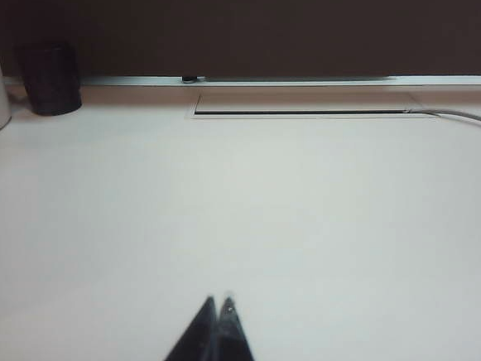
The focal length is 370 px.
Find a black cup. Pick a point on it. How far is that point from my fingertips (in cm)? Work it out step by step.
Where the fingertips would meet: pixel (220, 313), depth ~ 9.5 cm
Black cup: pixel (48, 63), depth ~ 53.7 cm
Ahead = object depth - fingertip depth = 53.7 - 9.5 = 44.2 cm
Right of the fingertips ~ -28.7 cm
Down from the fingertips ~ -18.0 cm
Distance = sqrt(ahead**2 + right**2 + down**2) = sqrt(44.2**2 + (-28.7)**2 + (-18.0)**2) = 55.7 cm
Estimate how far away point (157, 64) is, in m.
0.66
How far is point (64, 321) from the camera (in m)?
0.25
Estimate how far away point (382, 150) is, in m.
0.51
